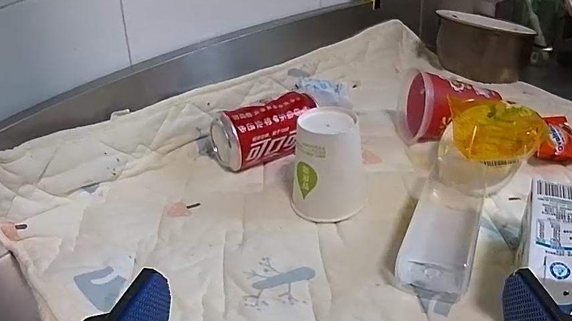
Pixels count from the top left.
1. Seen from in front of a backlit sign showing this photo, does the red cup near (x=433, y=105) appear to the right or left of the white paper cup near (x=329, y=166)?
right
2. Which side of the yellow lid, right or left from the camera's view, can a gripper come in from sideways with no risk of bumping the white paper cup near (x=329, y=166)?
right
